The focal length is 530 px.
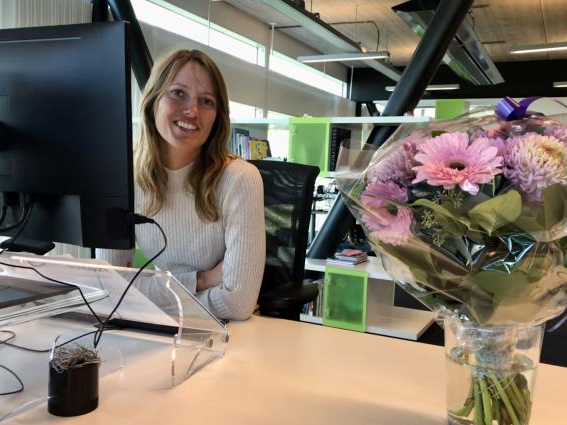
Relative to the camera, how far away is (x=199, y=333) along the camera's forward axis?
1.05m

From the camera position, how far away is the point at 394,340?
47.5 inches

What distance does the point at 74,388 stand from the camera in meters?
0.80

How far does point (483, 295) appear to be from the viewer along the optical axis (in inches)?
26.3

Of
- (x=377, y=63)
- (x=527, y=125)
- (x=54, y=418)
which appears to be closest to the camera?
(x=527, y=125)

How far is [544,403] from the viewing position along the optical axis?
897 millimetres

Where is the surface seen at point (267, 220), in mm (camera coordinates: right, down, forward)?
(-65, 32, 2129)

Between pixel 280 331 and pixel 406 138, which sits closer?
pixel 406 138

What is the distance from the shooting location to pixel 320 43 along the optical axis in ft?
28.6

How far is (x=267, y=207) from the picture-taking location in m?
2.11

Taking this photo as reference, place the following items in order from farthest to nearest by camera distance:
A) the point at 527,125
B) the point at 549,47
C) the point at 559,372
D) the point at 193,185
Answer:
1. the point at 549,47
2. the point at 193,185
3. the point at 559,372
4. the point at 527,125

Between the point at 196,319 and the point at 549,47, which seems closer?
the point at 196,319

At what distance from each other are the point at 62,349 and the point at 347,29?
7564 mm

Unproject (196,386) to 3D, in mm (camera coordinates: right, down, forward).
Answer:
(-151, 301, 914)

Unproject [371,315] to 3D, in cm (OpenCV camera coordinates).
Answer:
(64, 75, 384)

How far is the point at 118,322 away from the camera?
120 centimetres

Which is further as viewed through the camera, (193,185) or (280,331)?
(193,185)

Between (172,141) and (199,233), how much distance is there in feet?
0.95

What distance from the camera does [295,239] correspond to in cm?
201

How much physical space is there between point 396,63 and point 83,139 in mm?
9709

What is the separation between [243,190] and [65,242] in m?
0.63

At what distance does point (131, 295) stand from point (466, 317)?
63 centimetres

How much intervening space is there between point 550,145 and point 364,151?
10.4 inches
